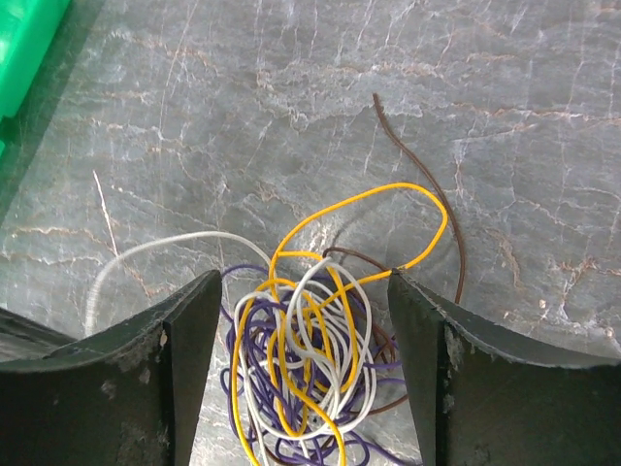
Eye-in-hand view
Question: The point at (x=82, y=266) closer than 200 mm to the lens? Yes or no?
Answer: No.

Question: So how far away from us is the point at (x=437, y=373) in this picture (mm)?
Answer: 93 mm.

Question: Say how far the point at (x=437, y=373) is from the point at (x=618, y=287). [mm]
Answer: 121 mm.

